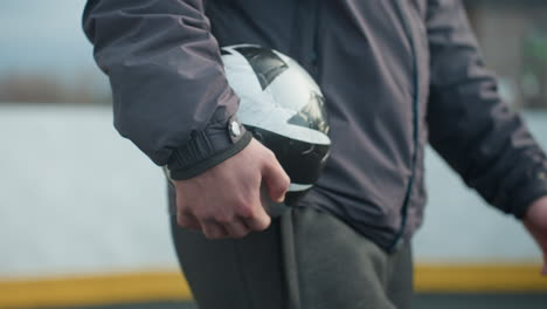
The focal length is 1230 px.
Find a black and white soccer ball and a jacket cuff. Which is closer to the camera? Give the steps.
Black and white soccer ball: pixel (281, 111), depth ≈ 151.9 cm
Jacket cuff: pixel (208, 149), depth ≈ 137.1 cm
Depths: 137.1 < 151.9
Closer: jacket cuff
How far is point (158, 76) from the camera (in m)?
1.376
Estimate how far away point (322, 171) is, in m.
1.564
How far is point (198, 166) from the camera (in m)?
1.373
